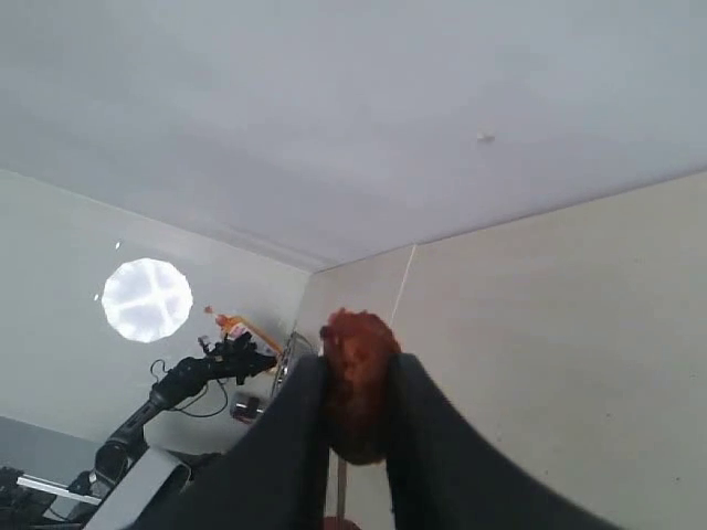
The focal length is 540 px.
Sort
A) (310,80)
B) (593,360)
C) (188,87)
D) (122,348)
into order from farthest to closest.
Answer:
(122,348), (188,87), (310,80), (593,360)

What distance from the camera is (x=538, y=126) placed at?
0.40m

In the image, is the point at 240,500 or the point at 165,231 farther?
the point at 165,231

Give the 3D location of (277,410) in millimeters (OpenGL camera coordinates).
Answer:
(-12, -28, -91)

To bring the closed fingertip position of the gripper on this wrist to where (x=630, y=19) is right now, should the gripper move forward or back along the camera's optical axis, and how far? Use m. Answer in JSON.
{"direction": "forward", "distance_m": 0.143}

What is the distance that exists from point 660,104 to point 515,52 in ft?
0.30

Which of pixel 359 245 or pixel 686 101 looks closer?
pixel 686 101

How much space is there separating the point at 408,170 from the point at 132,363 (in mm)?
1572

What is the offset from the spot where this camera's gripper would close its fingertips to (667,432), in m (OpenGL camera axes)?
(0.188, -0.079, -0.210)

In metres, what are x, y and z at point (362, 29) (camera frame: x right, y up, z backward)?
(0.007, 0.136, -0.346)

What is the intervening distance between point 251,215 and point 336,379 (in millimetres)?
1154

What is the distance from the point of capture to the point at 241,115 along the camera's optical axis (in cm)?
59.8

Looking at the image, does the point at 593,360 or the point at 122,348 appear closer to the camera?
the point at 593,360

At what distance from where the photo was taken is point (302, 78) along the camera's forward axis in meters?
0.45

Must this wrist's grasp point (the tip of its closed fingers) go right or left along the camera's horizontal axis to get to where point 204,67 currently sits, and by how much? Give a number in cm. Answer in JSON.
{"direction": "left", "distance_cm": 13.6}

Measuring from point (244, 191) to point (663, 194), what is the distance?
0.74 metres

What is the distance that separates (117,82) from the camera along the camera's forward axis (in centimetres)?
62.6

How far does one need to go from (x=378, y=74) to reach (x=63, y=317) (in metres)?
1.73

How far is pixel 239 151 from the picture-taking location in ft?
2.45

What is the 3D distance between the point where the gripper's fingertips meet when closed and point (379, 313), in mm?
906

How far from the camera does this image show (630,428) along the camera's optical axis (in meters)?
0.36

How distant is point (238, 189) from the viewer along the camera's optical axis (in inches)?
39.30

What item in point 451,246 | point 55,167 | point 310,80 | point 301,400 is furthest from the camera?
point 55,167

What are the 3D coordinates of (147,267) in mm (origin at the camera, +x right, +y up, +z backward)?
(-695, -81, -1859)

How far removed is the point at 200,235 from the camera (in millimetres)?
1902

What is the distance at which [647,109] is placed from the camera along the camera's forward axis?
1.089 ft

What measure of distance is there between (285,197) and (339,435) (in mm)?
843
